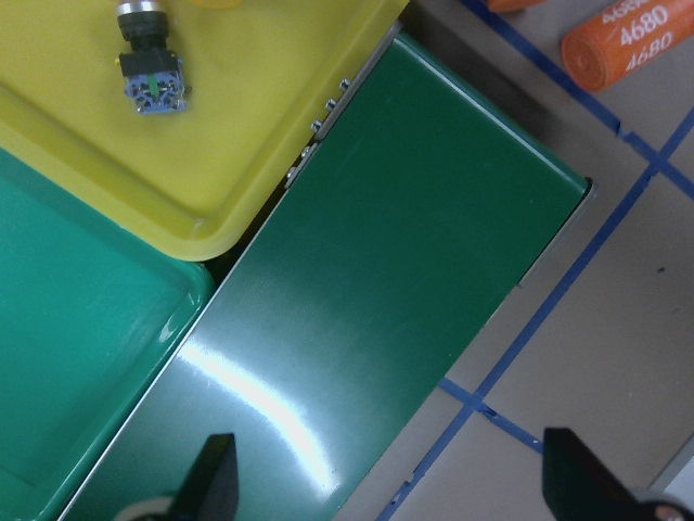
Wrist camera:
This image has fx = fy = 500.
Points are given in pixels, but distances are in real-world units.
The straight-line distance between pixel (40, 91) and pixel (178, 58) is 9.8 cm.
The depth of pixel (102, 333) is 37.0 cm.
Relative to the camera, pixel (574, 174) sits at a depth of 31.3 cm.
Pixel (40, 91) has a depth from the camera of 33.2 cm.
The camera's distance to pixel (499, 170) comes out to 30.6 cm.
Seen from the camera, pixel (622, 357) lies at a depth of 42.3 cm.
